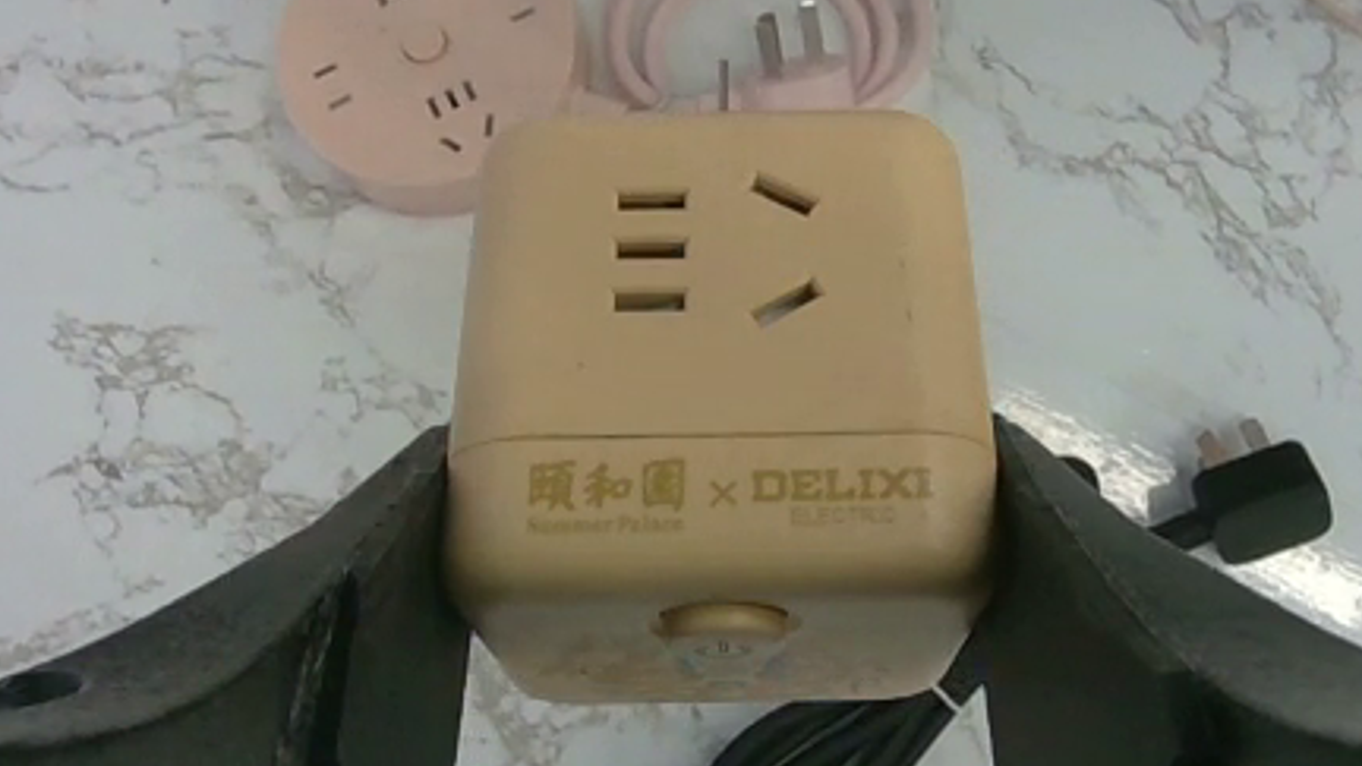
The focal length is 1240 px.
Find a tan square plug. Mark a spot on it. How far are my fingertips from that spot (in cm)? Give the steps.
Where the fingertips would meet: pixel (733, 456), depth: about 14.9 cm
Tan square plug: pixel (723, 430), depth: about 12.3 cm
Forward = object depth - fingertip depth = 12.3 - 14.9 = -2.6 cm
Right of the fingertips: about -0.1 cm
Down from the fingertips: about -0.6 cm
Straight-line distance = sqrt(forward^2 + right^2 + down^2) = sqrt((-2.6)^2 + (-0.1)^2 + (-0.6)^2) = 2.7 cm
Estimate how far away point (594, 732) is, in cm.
37.8
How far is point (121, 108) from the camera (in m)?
0.434
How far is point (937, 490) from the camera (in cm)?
12.0
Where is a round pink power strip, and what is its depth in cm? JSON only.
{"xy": [430, 36], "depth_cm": 40.6}
